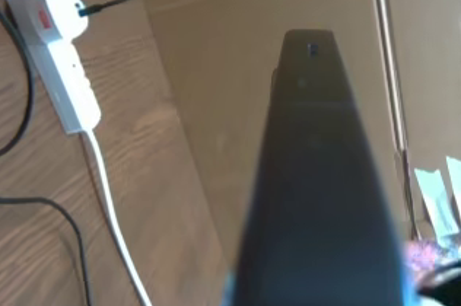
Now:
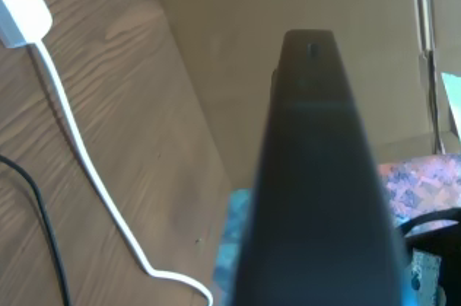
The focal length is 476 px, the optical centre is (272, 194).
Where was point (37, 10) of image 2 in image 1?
[91, 105]
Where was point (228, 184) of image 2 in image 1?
[224, 265]
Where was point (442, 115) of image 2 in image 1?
[417, 206]
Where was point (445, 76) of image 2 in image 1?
[418, 172]
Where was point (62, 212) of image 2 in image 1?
[94, 265]
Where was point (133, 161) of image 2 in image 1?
[149, 232]
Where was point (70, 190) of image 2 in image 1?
[101, 249]
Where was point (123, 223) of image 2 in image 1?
[139, 283]
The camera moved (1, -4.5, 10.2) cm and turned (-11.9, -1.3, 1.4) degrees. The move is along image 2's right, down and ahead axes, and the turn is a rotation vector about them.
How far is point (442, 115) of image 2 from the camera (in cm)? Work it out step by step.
Same point in image 1: (417, 206)
Lens distortion: small
Corrected for the turn = (417, 206) rotated by (11.9, 1.3, -1.4) degrees = (431, 102)
Disparity in y = 102 - 115 = -13 px
Pixels from centre = 102 - 194 = -92 px
Depth = (focal length * move down - pixels from centre * move ahead) / disparity = (476 * (-4.5) - (-92) * 10.2) / (-13) = (-2142 - (-938.4)) / (-13) = -1203.6 / (-13) = 92.6 cm
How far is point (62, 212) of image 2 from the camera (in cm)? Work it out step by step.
Same point in image 1: (94, 265)
Lens distortion: small
Corrected for the turn = (94, 265) rotated by (11.9, 1.3, -1.4) degrees = (109, 170)
Disparity in x = 109 - 62 = 47 px
Pixels from centre = 109 - 272 = -163 px
Depth = (focal length * move right - pixels from centre * move ahead) / disparity = (476 * 1 - (-163) * 10.2) / 47 = (476 - (-1662.6)) / 47 = 2138.6 / 47 = 45.5 cm
